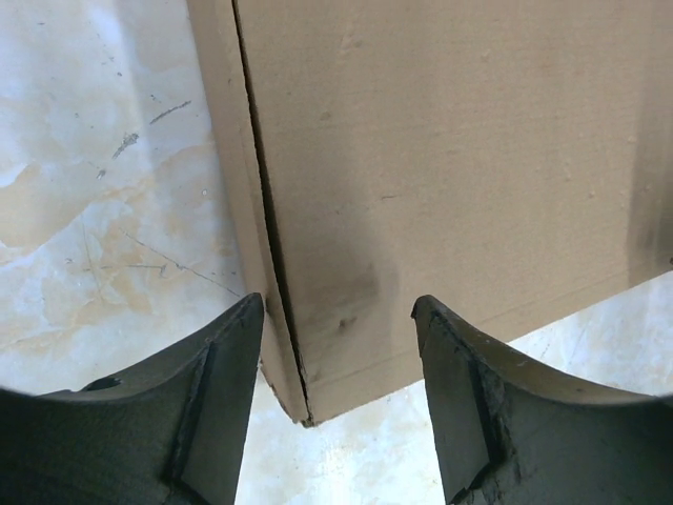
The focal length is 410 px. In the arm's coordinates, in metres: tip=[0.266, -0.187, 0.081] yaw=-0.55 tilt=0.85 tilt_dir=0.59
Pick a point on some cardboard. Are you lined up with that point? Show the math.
Cardboard: pixel (468, 153)
Spot straight below the gripper: (337, 302)
Error right in the image: about 0.060 m
Error up in the image: about 0.058 m
Image right, in the arm's axes = (cos(yaw), sin(yaw)) = (cos(-0.55), sin(-0.55)) = (0.853, -0.523)
Image up, in the arm's axes = (-sin(yaw), cos(yaw)) = (0.523, 0.853)
Move = error right * image right + error up * image up = 0.060 * (0.853, -0.523) + 0.058 * (0.523, 0.853) = (0.082, 0.018) m
Goal = tip + move = (0.266, -0.187) + (0.082, 0.018) = (0.348, -0.169) m
Distance to move = sqrt(0.082^2 + 0.018^2) = 0.084 m
Lined up (within 0.02 m)? 0.084 >= 0.02, so no
